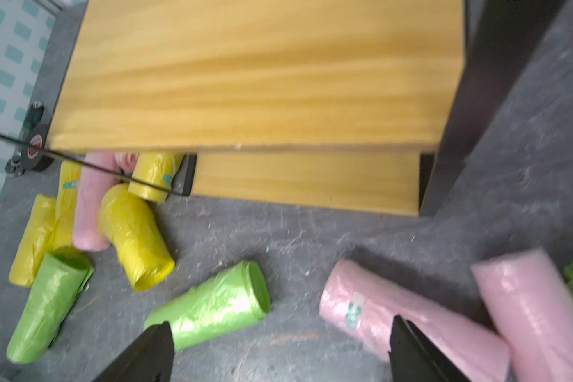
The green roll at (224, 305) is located 7.9 inches from the end effector's fingertips.
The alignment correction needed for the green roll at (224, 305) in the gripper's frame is 2.2 inches left and 5.3 inches down.
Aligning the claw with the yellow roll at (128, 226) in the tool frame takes 7.6 inches left and 4.4 inches down.
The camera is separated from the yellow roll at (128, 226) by 14.0 inches.
